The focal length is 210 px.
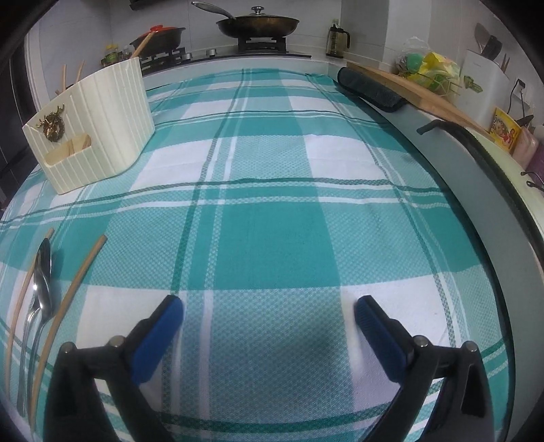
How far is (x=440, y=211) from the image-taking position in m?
0.15

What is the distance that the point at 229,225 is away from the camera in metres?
0.14

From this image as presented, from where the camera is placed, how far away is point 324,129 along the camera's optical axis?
22.7 cm

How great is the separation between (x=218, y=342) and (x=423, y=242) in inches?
6.23

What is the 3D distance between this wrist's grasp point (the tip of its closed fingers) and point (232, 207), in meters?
0.07

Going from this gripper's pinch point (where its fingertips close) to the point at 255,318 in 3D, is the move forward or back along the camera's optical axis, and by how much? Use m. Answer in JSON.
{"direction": "back", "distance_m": 0.026}

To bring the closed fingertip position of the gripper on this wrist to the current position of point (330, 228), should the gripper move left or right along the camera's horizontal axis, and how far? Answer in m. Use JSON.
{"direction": "right", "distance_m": 0.041}

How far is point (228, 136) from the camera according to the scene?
0.706ft

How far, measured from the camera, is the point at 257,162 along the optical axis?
0.18 metres

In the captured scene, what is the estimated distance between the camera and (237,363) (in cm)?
8.8

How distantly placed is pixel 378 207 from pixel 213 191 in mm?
134

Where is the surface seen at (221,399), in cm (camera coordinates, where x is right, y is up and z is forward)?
(-2.3, -7.9, 7.6)

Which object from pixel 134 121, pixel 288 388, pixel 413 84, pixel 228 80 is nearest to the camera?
pixel 288 388

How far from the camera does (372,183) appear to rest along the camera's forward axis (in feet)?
0.55

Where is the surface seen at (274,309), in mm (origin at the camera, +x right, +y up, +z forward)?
(3, -39, 106)

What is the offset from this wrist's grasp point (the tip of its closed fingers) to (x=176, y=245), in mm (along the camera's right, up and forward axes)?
(-62, 30, 0)

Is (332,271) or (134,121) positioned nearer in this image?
(332,271)

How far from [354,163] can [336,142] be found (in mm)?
42

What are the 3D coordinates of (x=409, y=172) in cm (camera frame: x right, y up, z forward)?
(15.5, 6.8, 18.5)

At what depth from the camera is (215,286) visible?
0.372ft

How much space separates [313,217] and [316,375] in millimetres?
101

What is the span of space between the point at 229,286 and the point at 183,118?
27.8cm

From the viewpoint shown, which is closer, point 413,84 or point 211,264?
point 211,264

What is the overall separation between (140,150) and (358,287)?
26.4 centimetres

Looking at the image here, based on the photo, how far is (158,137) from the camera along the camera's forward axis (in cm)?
23.0

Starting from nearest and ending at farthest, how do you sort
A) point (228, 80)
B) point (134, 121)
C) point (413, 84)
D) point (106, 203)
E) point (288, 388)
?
point (288, 388) → point (106, 203) → point (134, 121) → point (413, 84) → point (228, 80)

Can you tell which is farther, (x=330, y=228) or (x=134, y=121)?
(x=134, y=121)
